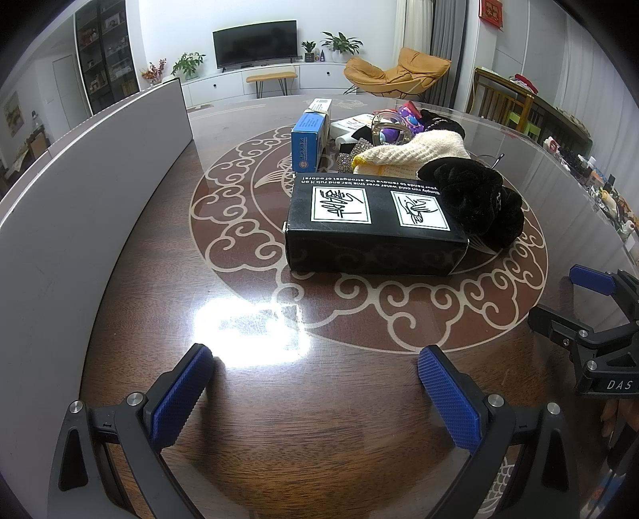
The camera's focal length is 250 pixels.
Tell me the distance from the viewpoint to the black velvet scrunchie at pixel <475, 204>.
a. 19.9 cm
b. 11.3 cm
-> b
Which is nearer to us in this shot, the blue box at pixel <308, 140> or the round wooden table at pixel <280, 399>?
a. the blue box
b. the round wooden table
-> b
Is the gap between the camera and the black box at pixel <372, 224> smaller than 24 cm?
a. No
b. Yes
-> b
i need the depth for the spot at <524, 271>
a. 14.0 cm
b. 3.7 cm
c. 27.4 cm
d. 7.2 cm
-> a
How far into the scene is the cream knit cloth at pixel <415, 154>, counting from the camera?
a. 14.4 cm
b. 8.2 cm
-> a
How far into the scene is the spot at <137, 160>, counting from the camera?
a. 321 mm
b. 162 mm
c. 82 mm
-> b
